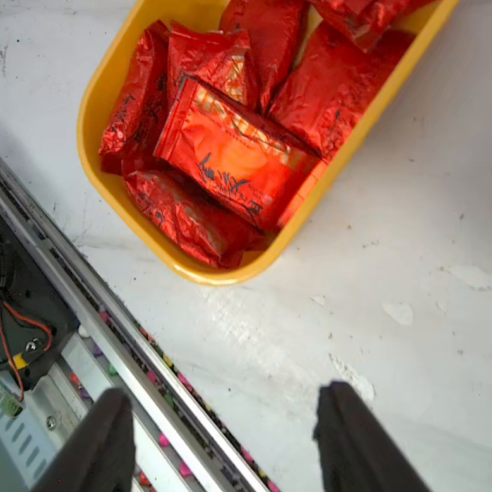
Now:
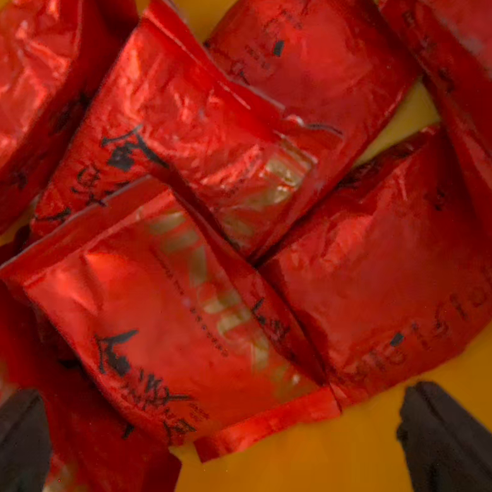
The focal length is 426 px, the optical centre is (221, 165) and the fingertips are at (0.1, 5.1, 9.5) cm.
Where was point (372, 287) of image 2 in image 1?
[314, 97]
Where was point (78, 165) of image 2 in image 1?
[171, 98]
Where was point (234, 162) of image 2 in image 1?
[222, 66]
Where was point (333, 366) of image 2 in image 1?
[317, 146]
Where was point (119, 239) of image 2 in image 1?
[188, 114]
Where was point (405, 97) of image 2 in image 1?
[304, 15]
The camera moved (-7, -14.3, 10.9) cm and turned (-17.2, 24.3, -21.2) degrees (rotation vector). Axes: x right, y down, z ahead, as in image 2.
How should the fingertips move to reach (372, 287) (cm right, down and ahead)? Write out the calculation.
In image 1: (314, 97)
Lens distortion: small
Corrected for the turn = (314, 97) rotated by (17.2, -24.3, 21.2) degrees = (179, -34)
Parallax in y = -34 - 287 = -321 px
Pixels from centre = -34 - 165 = -199 px
Depth = (focal length × move down - pixels from centre × move ahead) / parallax = (426 × (-14.3) - (-199) × 10.9) / (-321) = (-6091.8 - (-2169.1)) / (-321) = -3922.7 / (-321) = 12.2 cm
Right of the camera ≈ 4.3 cm
Down from the camera ≈ 3.2 cm
Offset = (right, down, depth) - fingertips = (4.3, 3.2, 12.2) - (0.1, 5.1, 9.5) = (4.2, -1.9, 2.7) cm
Between the fingers? no
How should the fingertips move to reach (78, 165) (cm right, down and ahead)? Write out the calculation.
In image 1: (171, 98)
Lens distortion: small
Corrected for the turn = (171, 98) rotated by (17.2, -24.3, 21.2) degrees = (16, -122)
Parallax in y = -122 - 165 = -287 px
Pixels from centre = -122 - 165 = -287 px
Depth = (focal length × move down - pixels from centre × move ahead) / parallax = (426 × (-14.3) - (-287) × 10.9) / (-287) = (-6091.8 - (-3128.3)) / (-287) = -2963.5 / (-287) = 10.3 cm
Right of the camera = (x - centre x) × depth / focal length = (78 - 221) × 10.3 / 426 = -3.5 cm
Down from the camera = (y - centre y) × depth / focal length = (165 - 165) × 10.3 / 426 = 0.0 cm
Offset = (right, down, depth) - fingertips = (-3.5, 0.0, 10.3) - (0.1, 5.1, 9.5) = (-3.6, -5.1, 0.8) cm
Between the fingers? no
